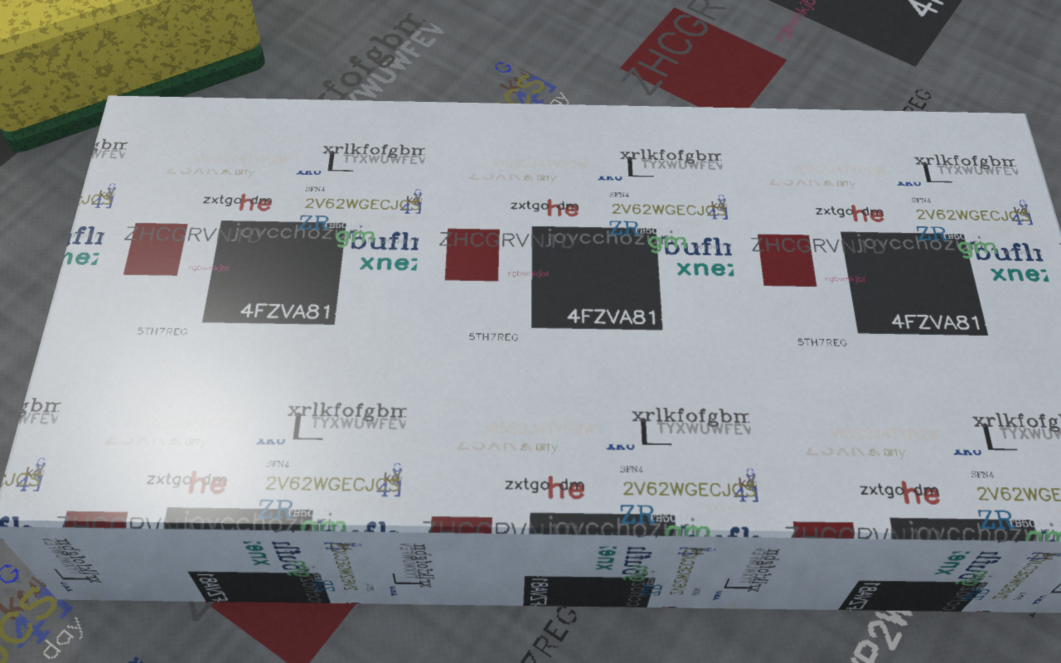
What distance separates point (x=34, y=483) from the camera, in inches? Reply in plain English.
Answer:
It's about 7.5 inches away.
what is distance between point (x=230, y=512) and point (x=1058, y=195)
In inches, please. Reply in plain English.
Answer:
Somewhere around 7.9 inches.
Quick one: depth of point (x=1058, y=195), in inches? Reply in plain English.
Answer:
Approximately 10.7 inches.
